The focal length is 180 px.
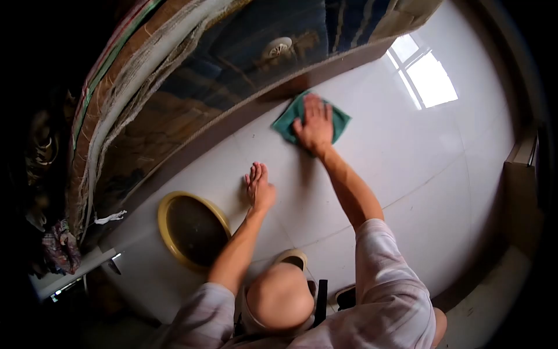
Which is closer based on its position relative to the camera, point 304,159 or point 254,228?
point 254,228

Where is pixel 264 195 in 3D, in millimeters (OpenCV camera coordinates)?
(-37, 75, 484)

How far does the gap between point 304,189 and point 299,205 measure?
0.057 m

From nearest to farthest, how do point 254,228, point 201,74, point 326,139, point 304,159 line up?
1. point 201,74
2. point 254,228
3. point 326,139
4. point 304,159

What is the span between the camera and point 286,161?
55.6cm

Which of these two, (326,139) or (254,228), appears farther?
(326,139)

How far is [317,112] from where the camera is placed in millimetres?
503

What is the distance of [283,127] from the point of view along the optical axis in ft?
1.763

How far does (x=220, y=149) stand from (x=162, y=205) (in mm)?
311

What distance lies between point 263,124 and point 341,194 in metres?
0.325

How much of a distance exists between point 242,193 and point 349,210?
368 millimetres

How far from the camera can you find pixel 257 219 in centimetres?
43.3

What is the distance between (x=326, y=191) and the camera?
552mm

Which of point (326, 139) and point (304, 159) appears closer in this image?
point (326, 139)

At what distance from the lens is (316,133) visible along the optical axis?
0.489 meters

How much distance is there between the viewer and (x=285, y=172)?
0.563 metres

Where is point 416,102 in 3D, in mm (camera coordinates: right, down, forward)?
(2234, -1068, 2102)

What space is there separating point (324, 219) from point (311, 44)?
20.17 inches

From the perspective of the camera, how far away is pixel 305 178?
1.827 feet

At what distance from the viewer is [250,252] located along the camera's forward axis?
36.9cm

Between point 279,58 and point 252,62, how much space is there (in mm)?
38

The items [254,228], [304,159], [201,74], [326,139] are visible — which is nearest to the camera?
[201,74]

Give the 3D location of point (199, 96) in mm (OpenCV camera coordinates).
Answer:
(-102, -92, 200)
